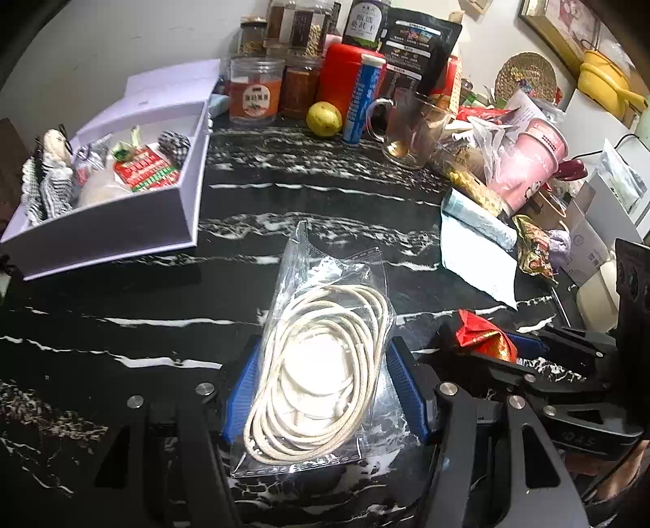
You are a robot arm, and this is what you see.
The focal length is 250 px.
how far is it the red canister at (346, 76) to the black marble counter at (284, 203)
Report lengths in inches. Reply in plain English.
That's roughly 10 inches.
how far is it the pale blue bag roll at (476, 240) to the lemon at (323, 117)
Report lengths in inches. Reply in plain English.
That's roughly 10 inches.
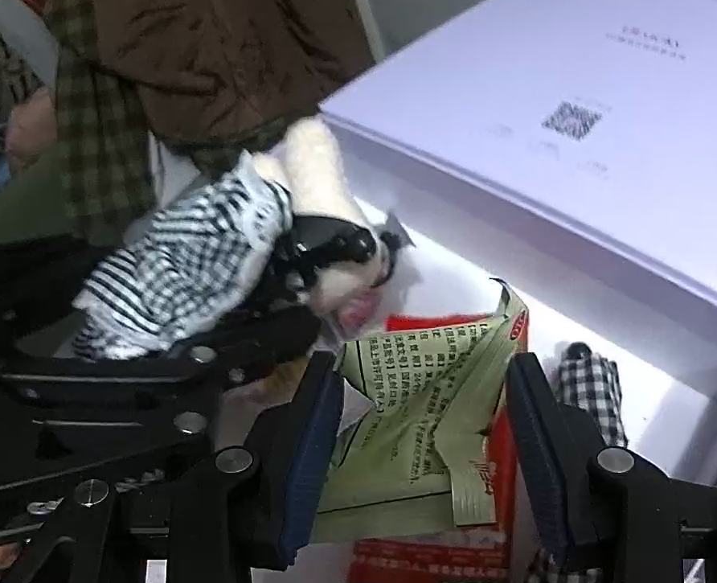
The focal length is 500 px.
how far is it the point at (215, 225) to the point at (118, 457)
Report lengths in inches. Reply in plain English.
That's roughly 3 inches.
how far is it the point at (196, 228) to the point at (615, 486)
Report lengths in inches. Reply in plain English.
That's roughly 5 inches.
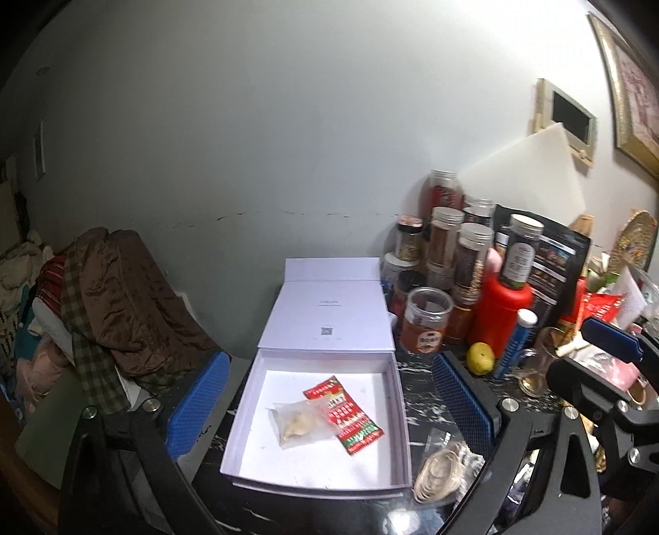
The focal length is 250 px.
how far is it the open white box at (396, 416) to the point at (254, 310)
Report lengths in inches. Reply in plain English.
That's roughly 23 inches.
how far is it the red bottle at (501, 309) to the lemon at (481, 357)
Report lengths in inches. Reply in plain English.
That's roughly 4 inches.
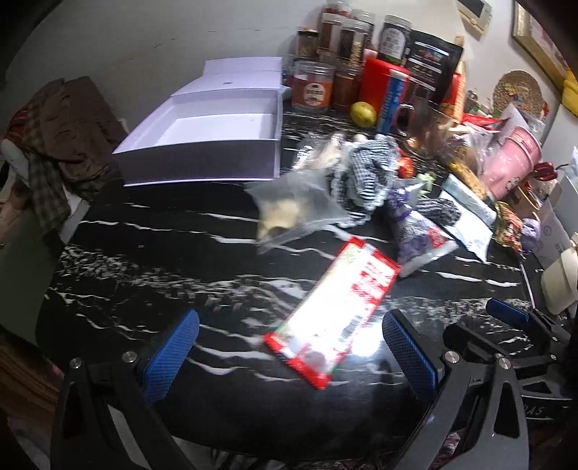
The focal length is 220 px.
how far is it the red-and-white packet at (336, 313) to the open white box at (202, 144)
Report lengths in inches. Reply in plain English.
That's roughly 9 inches.
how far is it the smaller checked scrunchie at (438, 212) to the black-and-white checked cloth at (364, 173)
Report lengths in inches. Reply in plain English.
That's roughly 5 inches.
